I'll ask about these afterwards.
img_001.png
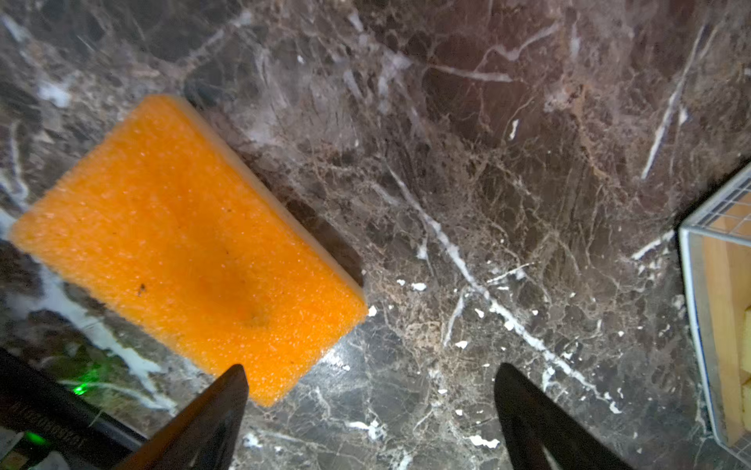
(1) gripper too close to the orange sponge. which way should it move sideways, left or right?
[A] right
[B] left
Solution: [A] right
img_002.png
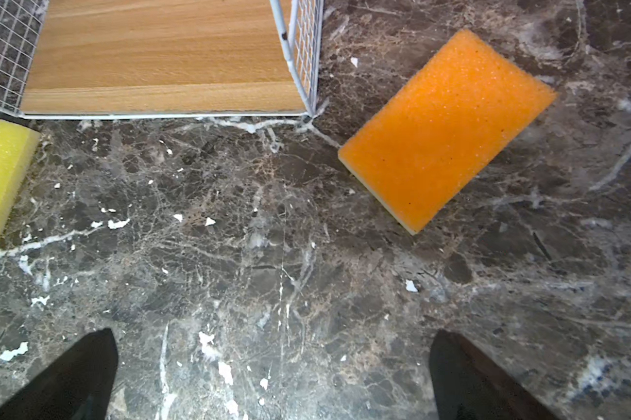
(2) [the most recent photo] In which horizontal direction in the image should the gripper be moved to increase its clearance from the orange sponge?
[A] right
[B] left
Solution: [B] left
